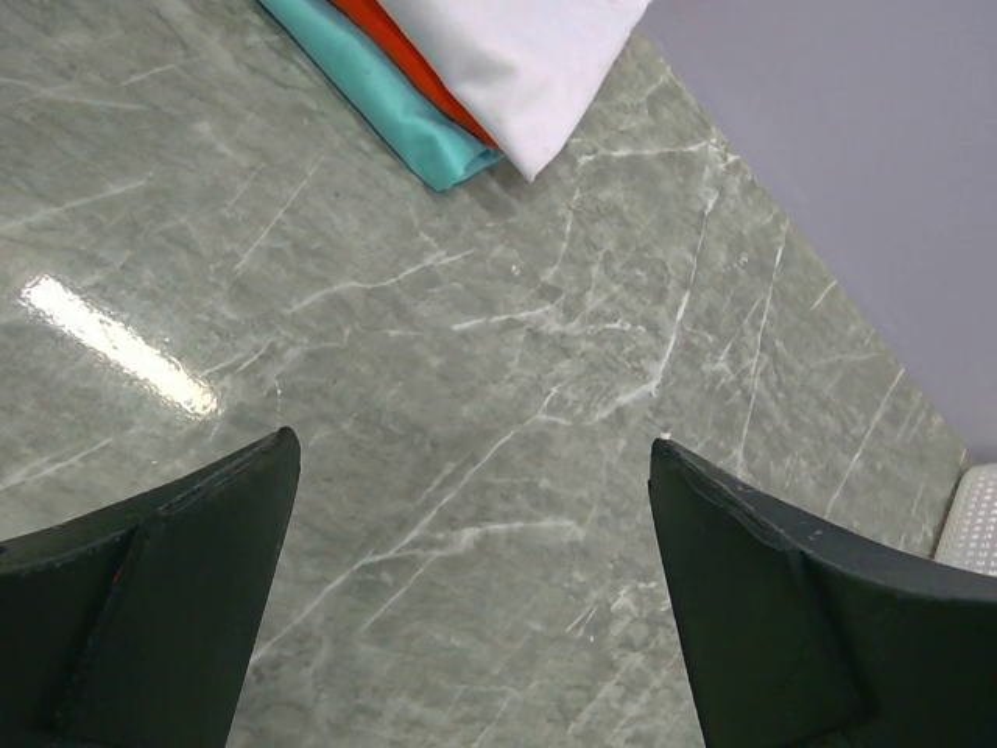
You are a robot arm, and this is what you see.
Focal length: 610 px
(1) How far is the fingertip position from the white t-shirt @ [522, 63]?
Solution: Approximately 10.9 inches
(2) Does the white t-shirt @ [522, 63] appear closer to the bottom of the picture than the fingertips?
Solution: No
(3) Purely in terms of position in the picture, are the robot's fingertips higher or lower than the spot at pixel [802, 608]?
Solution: Higher
